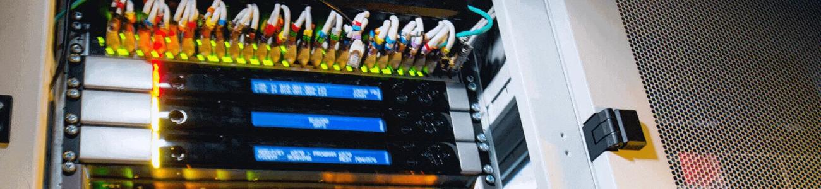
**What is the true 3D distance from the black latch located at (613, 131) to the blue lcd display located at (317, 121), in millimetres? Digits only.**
338

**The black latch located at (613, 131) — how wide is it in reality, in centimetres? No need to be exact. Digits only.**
6

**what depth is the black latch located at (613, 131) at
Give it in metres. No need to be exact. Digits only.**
1.17

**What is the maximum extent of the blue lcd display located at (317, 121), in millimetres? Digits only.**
151

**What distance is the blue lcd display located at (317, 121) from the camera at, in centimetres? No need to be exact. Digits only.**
129

